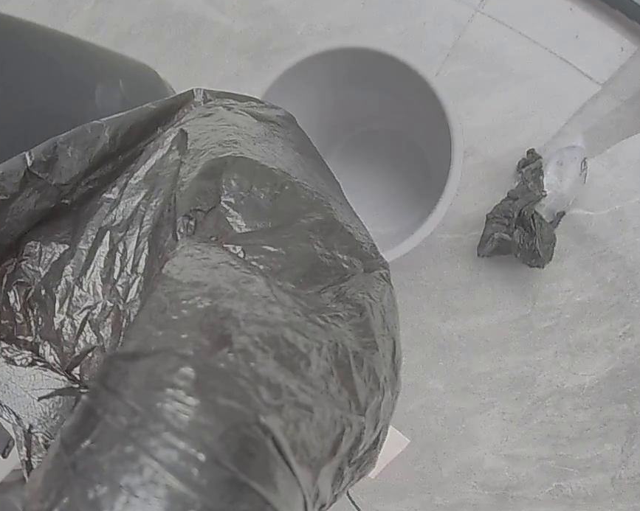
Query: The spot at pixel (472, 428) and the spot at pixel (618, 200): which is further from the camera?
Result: The spot at pixel (472, 428) is more distant.
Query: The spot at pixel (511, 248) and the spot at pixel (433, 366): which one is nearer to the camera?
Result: The spot at pixel (511, 248), by the look of it.
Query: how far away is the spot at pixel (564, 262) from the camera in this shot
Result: Estimated at 52.3 centimetres.
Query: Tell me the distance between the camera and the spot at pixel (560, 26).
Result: I'd say 49.6 centimetres.
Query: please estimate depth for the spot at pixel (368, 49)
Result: The depth is 36.0 centimetres.
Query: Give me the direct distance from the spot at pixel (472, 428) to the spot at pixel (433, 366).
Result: Estimated: 12.7 centimetres.
